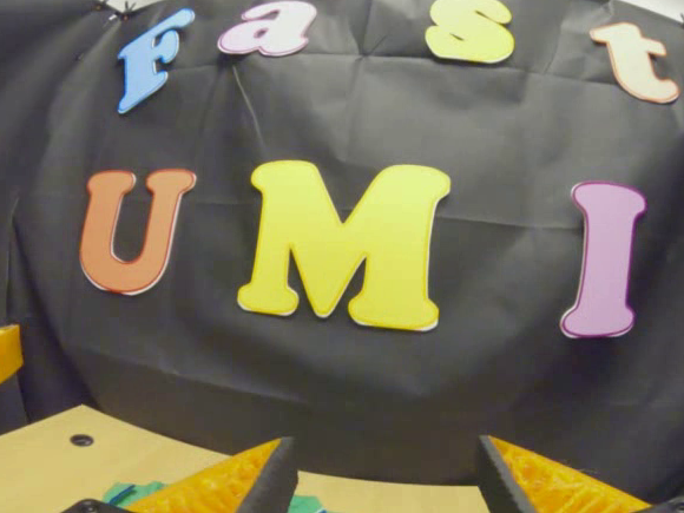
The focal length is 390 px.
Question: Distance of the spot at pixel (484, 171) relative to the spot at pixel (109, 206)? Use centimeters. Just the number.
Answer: 78.9

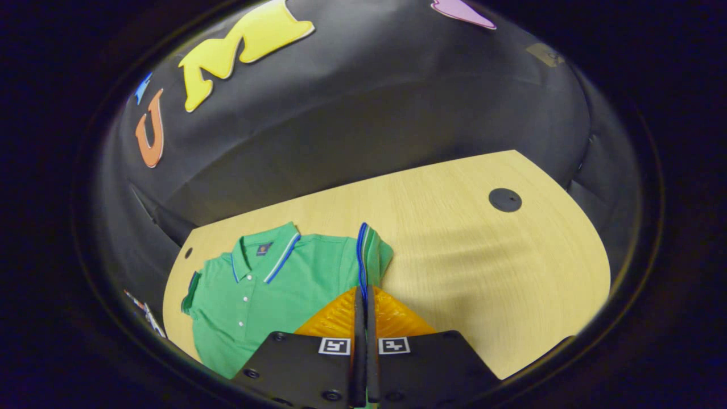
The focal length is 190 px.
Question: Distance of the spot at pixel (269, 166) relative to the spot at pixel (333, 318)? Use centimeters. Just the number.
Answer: 35.0

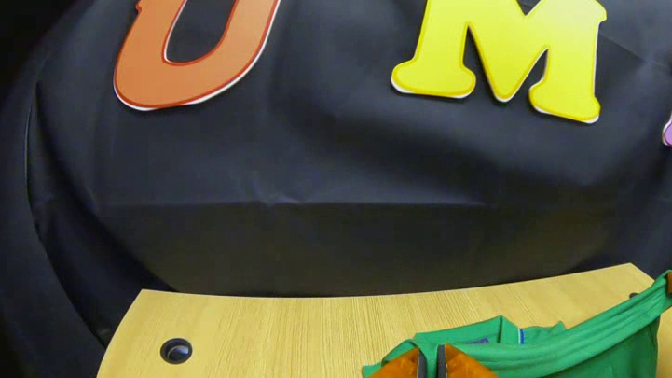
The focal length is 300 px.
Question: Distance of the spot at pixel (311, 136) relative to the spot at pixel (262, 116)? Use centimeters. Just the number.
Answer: 7.1

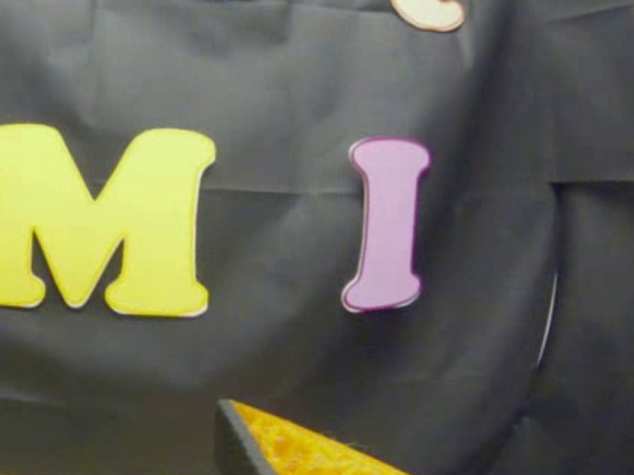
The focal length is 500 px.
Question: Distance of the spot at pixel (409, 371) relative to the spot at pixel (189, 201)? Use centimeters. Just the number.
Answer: 52.2

